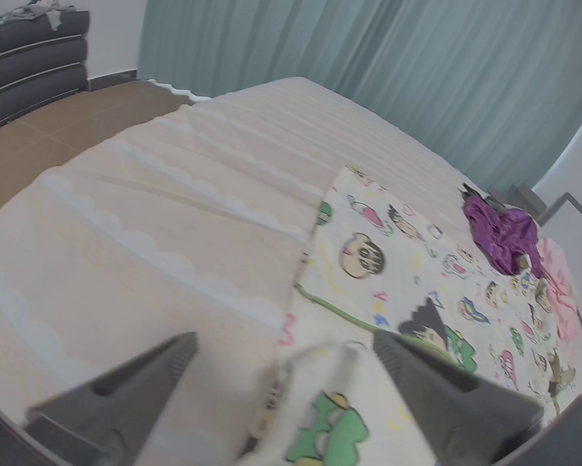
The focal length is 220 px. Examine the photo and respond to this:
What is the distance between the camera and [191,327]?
10.1 cm

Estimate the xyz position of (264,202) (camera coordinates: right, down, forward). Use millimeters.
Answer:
(-24, -27, 189)

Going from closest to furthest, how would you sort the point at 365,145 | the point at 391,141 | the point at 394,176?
the point at 394,176 → the point at 365,145 → the point at 391,141

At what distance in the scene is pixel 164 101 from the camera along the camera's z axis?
121.2 centimetres

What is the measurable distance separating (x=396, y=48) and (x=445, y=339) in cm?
147.1

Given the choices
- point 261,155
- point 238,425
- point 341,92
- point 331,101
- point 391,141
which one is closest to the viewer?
point 238,425

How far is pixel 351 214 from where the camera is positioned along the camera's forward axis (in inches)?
8.46

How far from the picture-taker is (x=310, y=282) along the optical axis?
0.471 feet

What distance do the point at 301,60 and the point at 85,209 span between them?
56.98 inches

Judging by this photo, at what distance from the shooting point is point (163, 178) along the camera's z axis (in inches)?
6.33

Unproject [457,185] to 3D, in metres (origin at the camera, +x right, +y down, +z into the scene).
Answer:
(0.598, -0.166, 0.659)

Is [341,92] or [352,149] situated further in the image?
[341,92]

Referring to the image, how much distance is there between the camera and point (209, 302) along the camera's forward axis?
0.113m

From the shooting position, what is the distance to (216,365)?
0.306 ft

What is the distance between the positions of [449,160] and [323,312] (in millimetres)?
1687

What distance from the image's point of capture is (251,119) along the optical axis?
0.309 m

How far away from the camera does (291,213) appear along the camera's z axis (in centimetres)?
19.2

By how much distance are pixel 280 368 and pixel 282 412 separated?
0.071 feet

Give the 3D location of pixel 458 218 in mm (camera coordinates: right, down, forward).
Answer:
(356, -29, 395)

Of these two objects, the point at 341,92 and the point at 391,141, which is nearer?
the point at 391,141

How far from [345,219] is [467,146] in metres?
1.634

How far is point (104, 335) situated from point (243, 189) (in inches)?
5.90
